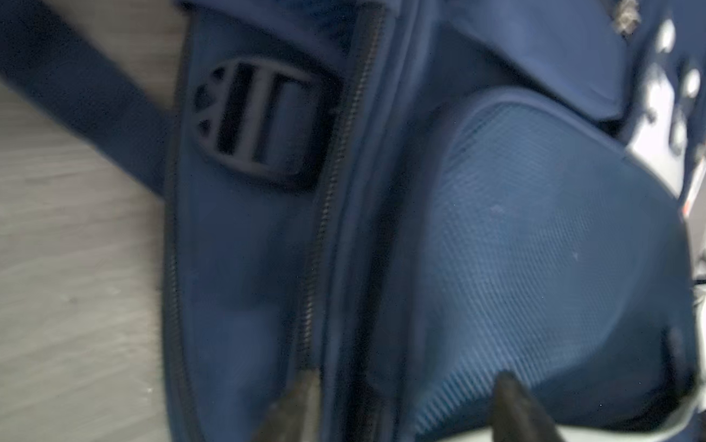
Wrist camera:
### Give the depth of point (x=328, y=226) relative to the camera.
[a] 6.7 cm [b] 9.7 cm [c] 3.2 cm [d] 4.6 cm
b

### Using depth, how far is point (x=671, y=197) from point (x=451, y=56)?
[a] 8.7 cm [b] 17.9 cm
b

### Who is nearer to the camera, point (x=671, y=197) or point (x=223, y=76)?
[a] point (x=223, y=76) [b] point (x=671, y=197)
a

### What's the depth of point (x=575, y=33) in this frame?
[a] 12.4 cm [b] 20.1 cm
a

